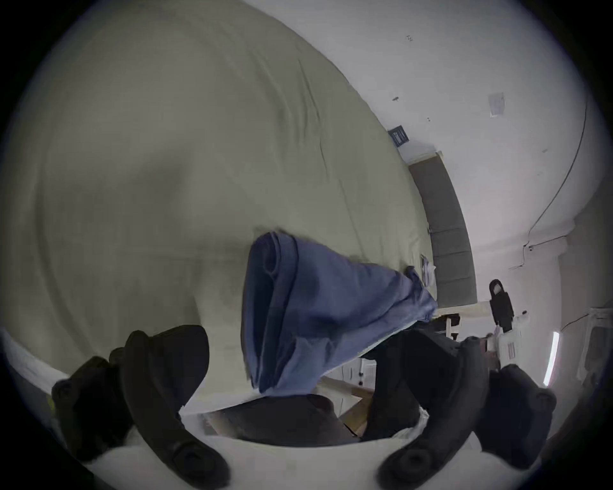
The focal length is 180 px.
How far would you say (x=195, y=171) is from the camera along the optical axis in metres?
0.109

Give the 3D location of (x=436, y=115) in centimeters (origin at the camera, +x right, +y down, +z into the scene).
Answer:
(89.3, -90.0, 81.2)

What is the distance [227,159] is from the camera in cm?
13.0

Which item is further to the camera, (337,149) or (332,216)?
(337,149)

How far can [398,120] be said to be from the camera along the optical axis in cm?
94.7

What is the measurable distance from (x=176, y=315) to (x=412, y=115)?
1.455 meters

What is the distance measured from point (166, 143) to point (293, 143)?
0.148 meters

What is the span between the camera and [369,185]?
36.9 centimetres

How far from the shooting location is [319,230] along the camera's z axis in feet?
0.675

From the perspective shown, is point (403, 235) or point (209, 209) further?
point (403, 235)

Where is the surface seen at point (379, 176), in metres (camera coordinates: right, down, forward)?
(0.203, -0.195, 0.458)

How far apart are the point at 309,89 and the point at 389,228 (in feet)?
1.204

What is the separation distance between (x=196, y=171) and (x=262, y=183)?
61 mm

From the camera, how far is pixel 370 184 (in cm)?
37.3

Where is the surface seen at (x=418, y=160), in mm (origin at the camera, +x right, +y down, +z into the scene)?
(910, -699, 1195)

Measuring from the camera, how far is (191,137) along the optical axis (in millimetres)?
107

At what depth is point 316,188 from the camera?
0.711 ft

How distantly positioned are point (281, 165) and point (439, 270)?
3.783 feet

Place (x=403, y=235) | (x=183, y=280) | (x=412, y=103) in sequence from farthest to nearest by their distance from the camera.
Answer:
(x=412, y=103) → (x=403, y=235) → (x=183, y=280)

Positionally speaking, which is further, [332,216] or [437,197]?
[437,197]

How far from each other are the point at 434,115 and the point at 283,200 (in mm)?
1396

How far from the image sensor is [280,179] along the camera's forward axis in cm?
17.3

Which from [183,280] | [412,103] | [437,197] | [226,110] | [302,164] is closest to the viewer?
[183,280]
